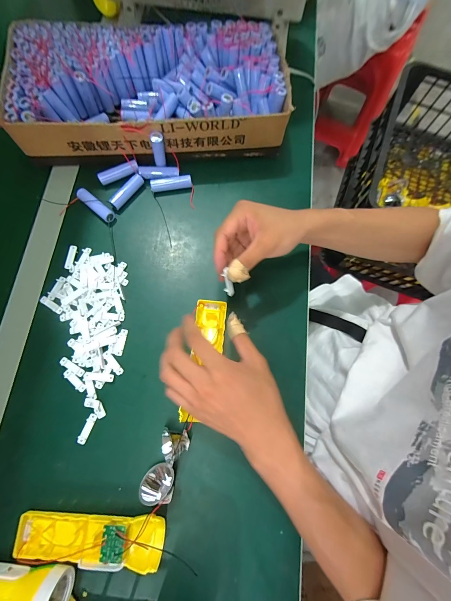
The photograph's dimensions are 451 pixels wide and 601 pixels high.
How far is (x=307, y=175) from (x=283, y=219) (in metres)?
0.19

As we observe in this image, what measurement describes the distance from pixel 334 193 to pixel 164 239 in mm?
1183

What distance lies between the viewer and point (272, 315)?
377 mm

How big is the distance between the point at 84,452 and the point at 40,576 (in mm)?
116

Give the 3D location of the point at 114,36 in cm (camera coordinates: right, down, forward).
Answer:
(-17.7, -42.0, 42.8)

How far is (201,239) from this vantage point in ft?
1.36

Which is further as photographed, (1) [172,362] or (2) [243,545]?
(2) [243,545]

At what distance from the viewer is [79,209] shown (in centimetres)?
41.8

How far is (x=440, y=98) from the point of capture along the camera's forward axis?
621 millimetres

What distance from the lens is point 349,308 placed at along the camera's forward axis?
49.9cm

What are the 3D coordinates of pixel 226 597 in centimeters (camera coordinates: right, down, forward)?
(0.1, 34.6, 28.5)

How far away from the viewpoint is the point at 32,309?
14.83 inches

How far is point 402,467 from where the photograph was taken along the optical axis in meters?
0.24

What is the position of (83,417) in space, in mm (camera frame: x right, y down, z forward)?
(-185, 154, 333)

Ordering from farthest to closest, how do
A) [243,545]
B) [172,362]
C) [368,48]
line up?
[368,48], [243,545], [172,362]

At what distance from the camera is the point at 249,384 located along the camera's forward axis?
0.24m

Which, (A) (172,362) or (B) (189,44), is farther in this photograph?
(B) (189,44)

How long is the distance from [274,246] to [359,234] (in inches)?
5.16

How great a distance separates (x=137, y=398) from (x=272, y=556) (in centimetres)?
25.3

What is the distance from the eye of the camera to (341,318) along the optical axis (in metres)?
0.47

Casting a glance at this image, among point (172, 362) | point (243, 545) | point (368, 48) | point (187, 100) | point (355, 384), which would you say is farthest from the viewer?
point (368, 48)

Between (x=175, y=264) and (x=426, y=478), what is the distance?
0.38m

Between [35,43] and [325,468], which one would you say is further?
[35,43]
